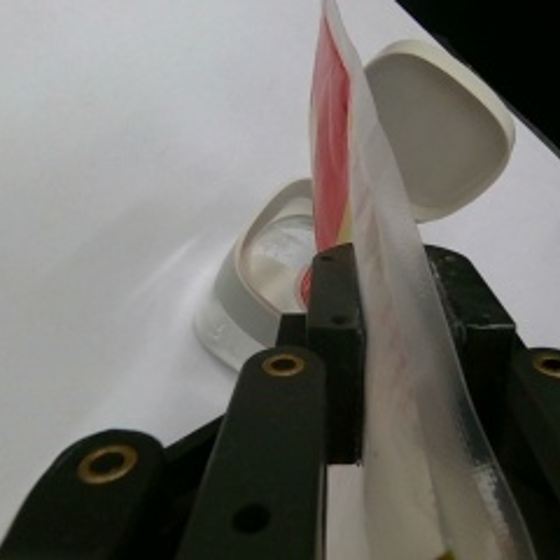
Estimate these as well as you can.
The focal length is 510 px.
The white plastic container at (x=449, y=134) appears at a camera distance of 21.0 cm.
